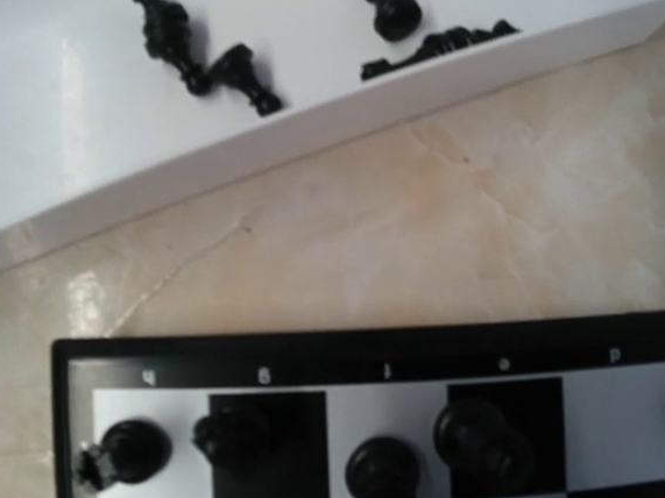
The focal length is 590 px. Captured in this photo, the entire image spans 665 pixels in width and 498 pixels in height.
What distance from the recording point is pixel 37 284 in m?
0.177

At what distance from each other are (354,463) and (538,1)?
155 millimetres

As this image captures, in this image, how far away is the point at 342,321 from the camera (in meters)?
0.172

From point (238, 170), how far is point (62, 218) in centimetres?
5.1

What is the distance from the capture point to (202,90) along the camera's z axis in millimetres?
177

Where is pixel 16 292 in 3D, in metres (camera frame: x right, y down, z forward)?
(-0.101, 0.014, 0.176)

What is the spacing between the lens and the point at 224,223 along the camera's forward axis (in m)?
0.177

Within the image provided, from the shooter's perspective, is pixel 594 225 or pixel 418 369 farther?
pixel 594 225

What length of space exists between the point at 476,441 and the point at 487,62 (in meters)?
0.097

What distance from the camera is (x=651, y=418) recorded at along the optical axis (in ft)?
0.490

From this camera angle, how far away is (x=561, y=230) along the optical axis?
17.4 centimetres

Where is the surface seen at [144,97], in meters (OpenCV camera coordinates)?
(-0.060, -0.048, 0.181)

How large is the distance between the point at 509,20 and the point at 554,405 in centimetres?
12.0

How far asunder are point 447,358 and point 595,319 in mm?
43

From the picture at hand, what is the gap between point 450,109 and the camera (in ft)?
0.593

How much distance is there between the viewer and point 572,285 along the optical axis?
17.2 centimetres

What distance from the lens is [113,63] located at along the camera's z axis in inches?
7.20

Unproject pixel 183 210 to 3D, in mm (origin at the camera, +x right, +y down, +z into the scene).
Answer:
(-46, -12, 178)

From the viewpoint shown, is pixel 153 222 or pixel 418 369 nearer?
pixel 418 369

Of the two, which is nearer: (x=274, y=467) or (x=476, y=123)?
(x=274, y=467)

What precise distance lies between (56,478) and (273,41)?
14.7 centimetres
